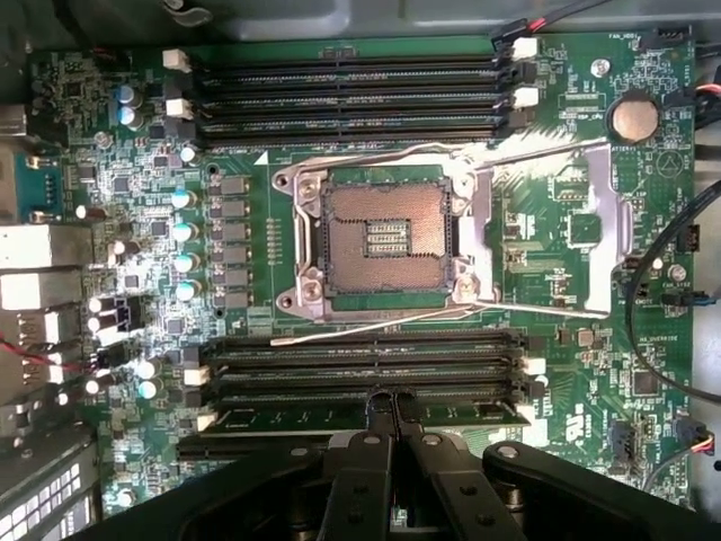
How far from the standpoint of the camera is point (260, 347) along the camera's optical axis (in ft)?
0.674

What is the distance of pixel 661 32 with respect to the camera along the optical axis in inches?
7.78

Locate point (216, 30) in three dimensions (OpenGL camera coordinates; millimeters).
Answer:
(-63, 109, -195)

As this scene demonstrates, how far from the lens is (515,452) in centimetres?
9.7

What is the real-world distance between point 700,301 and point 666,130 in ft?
0.262

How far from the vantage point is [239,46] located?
20.1 centimetres

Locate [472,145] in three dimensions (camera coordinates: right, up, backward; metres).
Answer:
(0.051, 0.059, -0.201)

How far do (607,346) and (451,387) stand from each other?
3.04 inches

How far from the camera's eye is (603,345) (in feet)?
0.682

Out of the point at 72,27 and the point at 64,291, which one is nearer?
the point at 72,27

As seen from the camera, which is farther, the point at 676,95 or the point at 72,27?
the point at 676,95

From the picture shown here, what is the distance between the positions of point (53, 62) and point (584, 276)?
10.49 inches

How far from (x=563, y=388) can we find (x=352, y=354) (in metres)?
0.102

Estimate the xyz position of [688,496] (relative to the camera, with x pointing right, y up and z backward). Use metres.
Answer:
(0.159, -0.106, -0.211)

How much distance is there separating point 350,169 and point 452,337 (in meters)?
0.090

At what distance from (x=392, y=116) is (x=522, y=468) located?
6.19 inches

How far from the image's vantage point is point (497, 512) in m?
0.072

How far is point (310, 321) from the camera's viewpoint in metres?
0.207

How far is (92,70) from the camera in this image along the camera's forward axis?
204mm

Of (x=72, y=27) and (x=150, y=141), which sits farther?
(x=150, y=141)

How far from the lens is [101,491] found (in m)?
0.214
